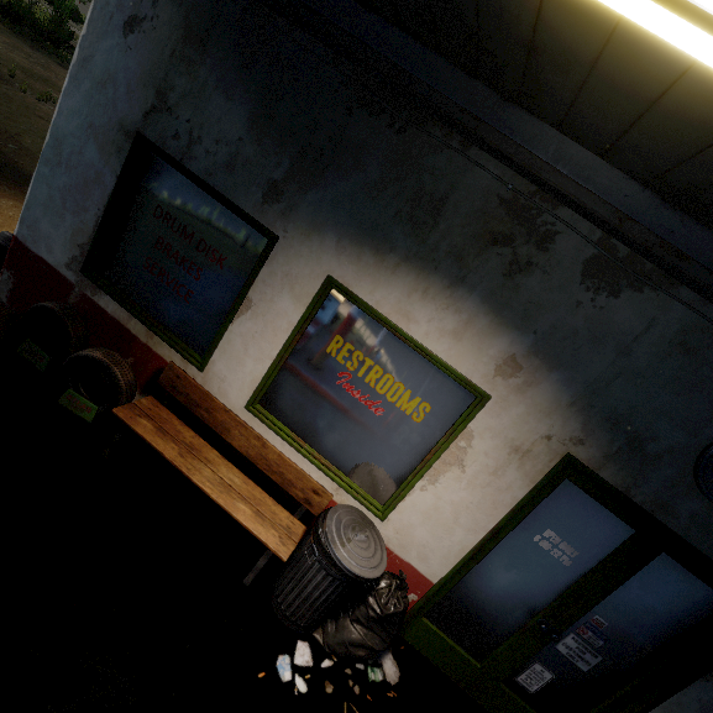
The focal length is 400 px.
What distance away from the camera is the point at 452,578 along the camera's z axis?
3747 mm

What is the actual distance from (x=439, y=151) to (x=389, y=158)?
39 centimetres

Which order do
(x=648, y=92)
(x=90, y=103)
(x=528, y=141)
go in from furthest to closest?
(x=90, y=103), (x=528, y=141), (x=648, y=92)

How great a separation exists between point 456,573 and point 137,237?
179 inches

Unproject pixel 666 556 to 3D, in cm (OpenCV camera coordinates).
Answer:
(253, 163, 319)

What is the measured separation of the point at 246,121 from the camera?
11.2 ft

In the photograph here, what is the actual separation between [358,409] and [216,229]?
2.17 m

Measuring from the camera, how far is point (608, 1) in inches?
45.5

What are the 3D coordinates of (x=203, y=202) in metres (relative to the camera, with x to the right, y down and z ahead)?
(-1.44, -1.46, 3.75)

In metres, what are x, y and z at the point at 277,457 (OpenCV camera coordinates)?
(-0.74, 0.96, 3.78)

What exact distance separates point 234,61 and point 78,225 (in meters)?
2.32

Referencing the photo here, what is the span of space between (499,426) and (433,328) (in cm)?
100

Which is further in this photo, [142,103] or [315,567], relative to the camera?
[142,103]

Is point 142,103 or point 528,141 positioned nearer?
point 528,141

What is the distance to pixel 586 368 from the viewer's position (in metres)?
3.01

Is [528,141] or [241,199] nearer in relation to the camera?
[528,141]

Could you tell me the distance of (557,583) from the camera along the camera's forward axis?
137 inches

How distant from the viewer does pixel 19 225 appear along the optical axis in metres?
4.39

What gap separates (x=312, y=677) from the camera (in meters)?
3.23

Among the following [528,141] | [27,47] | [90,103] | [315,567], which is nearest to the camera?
[528,141]

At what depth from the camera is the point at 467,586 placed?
374 cm

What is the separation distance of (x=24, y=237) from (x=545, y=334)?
5.41 meters

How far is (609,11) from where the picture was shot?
1.48 m
